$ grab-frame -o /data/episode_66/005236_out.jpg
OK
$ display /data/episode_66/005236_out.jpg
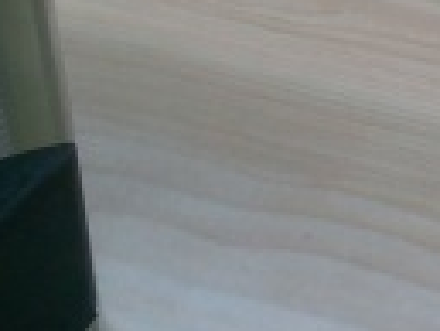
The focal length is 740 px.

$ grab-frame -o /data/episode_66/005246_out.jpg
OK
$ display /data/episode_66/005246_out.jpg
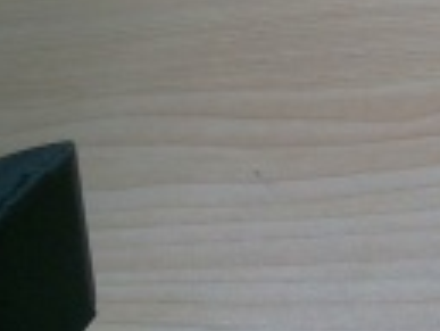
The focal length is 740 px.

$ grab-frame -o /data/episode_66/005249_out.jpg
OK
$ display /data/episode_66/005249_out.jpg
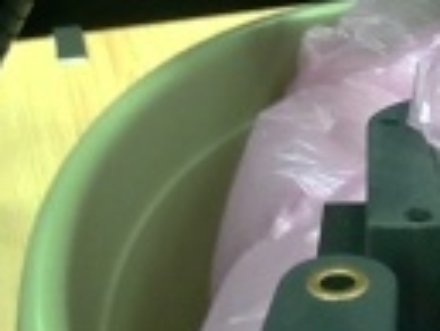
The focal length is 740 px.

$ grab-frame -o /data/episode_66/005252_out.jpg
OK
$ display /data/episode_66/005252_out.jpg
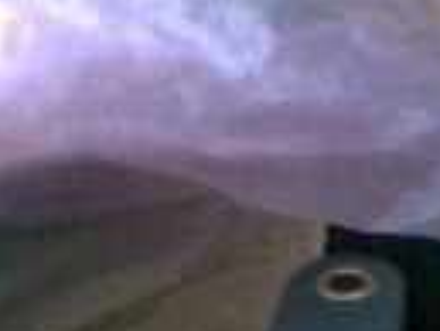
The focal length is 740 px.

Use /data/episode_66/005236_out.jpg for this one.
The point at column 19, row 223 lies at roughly 8.1 cm from the camera.
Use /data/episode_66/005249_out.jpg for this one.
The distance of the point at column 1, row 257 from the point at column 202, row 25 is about 26.4 cm.
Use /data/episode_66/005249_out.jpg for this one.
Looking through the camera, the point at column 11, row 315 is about 40.4 cm away.
